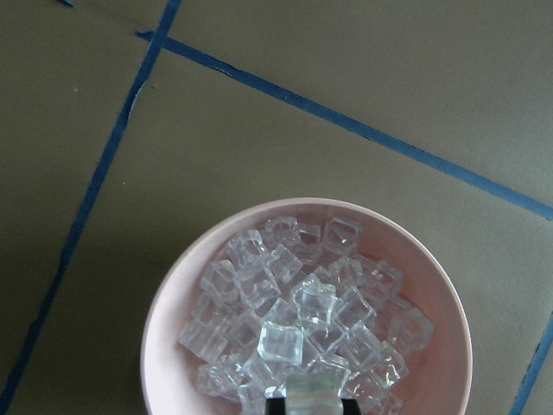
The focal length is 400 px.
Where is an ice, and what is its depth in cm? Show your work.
Location: (281, 341)
Edge pixels: (259, 338), (301, 347)
Span in the image = √((301 - 259)² + (347 - 338)²) = 43 px
True span ≈ 2.9 cm
Distance from the camera = focal length · true span / span in the image = 400 · 2.9 / 43 = 27.0 cm
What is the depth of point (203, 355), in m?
0.28
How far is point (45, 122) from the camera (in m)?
0.33
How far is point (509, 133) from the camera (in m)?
0.34
